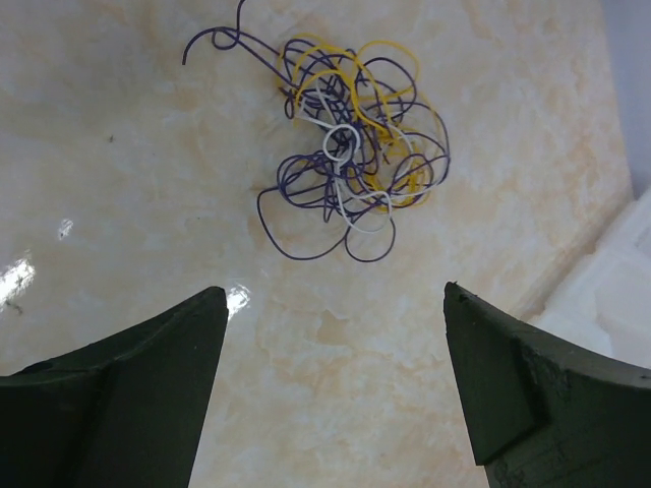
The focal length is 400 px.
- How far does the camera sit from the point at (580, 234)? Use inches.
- 20.4 inches.
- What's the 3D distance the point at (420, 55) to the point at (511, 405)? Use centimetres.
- 30.9 centimetres.
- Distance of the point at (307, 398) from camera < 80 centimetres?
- Yes.
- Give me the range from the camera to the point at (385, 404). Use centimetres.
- 39.7 centimetres.
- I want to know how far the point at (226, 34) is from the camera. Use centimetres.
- 24.9 centimetres.
